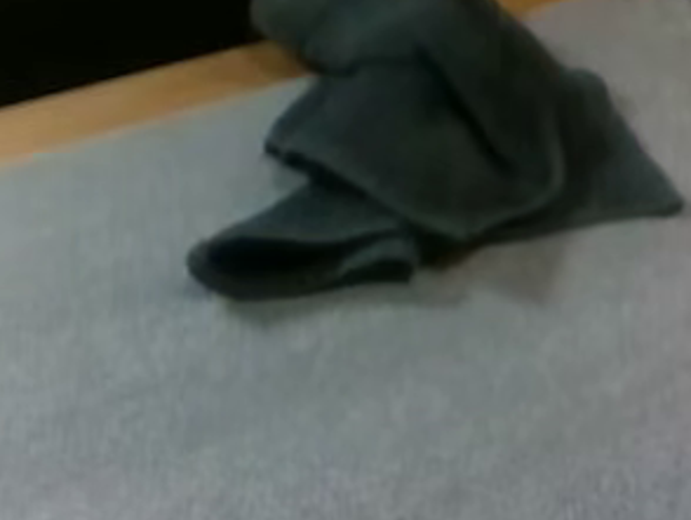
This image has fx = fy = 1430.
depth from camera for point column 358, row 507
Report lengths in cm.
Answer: 54.6 cm.
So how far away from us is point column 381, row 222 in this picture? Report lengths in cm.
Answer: 66.2 cm.
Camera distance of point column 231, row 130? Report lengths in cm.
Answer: 75.7 cm.
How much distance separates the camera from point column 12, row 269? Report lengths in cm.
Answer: 66.0 cm.
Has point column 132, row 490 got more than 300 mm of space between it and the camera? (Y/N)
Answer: Y.
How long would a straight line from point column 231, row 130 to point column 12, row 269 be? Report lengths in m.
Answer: 0.152 m.
